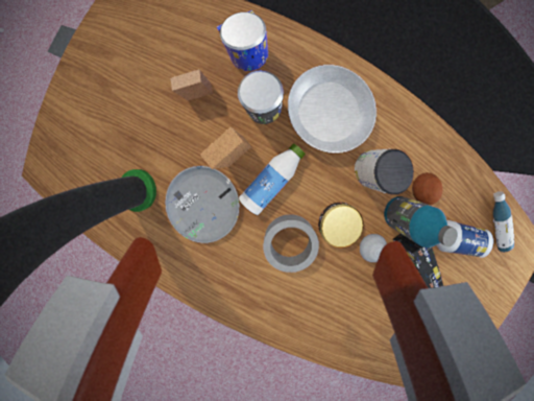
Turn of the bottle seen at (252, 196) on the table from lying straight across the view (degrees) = 49
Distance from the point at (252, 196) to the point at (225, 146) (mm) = 124
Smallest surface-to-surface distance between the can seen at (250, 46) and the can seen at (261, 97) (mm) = 46
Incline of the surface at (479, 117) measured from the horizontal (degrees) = 90
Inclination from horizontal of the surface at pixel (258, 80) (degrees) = 0
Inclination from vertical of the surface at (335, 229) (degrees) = 90
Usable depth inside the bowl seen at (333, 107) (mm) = 36
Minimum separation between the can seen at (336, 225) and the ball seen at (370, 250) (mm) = 13
